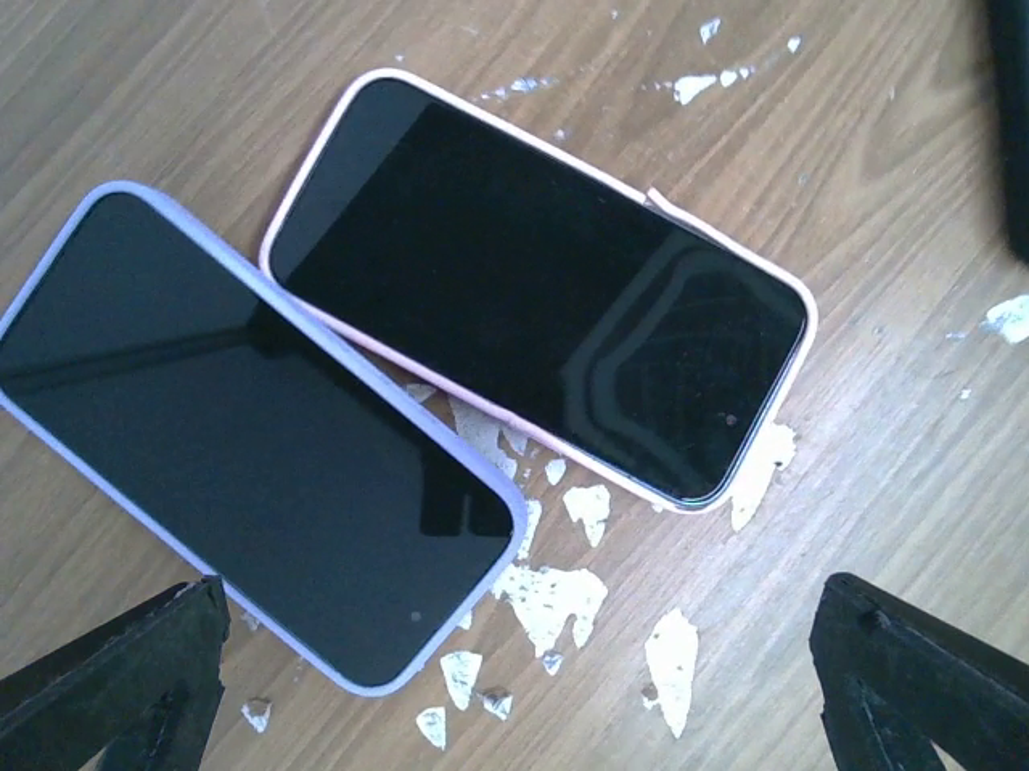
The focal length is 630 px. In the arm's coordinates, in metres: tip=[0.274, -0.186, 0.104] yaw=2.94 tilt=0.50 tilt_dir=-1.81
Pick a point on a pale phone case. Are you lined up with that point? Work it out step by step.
Pale phone case: at (651, 199)
Going straight down, the gripper lands at: (510, 536)
Error right in the image ≈ 0.041 m
Error up in the image ≈ 0.093 m
Image right, in the arm's axes = (cos(yaw), sin(yaw)) = (cos(2.94), sin(2.94)) = (-0.980, 0.200)
Image up, in the arm's axes = (-sin(yaw), cos(yaw)) = (-0.200, -0.980)
Move = error right * image right + error up * image up = 0.041 * (-0.980, 0.200) + 0.093 * (-0.200, -0.980) = (-0.059, -0.083) m
New position = tip + move = (0.274, -0.186) + (-0.059, -0.083) = (0.215, -0.269) m
Length of the move = sqrt((-0.059)^2 + (-0.083)^2) = 0.102 m
Lined up (within 0.02 m)? 0.102 >= 0.02, so no
